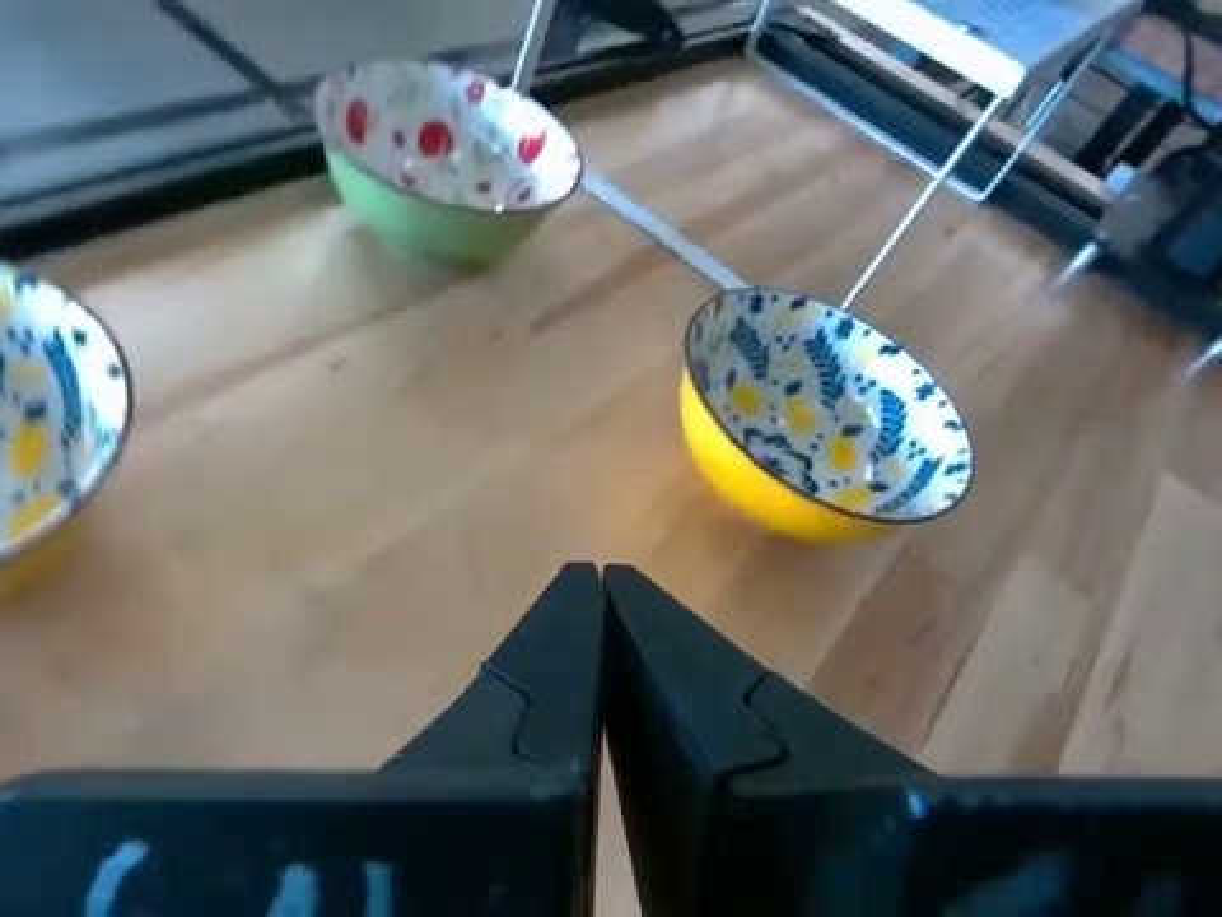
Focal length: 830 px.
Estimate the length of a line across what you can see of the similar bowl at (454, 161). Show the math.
Real size: about 11.4 cm
Edge pixels: (316, 95), (544, 215)
Apparent size = sqrt((544 - 316)^2 + (215 - 95)^2) = 258 px
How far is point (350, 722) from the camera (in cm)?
23.7
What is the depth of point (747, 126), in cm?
59.2
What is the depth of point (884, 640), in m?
0.32
